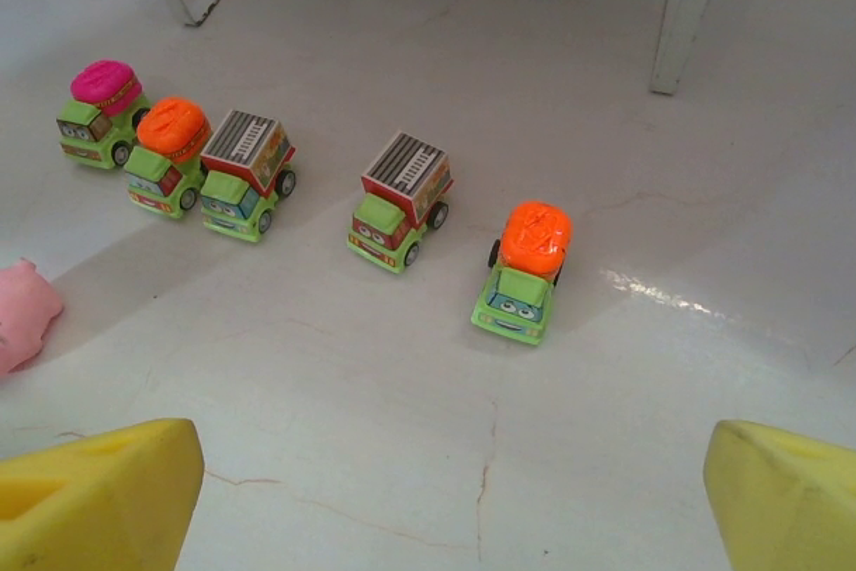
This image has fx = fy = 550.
Between the orange-topped toy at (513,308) and the rounded pink plastic pig, which would min() with key set to pixel x return, the orange-topped toy or the rounded pink plastic pig?

the rounded pink plastic pig

From the camera's view, which side of the rounded pink plastic pig should I push, right or left, to slide it toward the orange-topped toy?

left

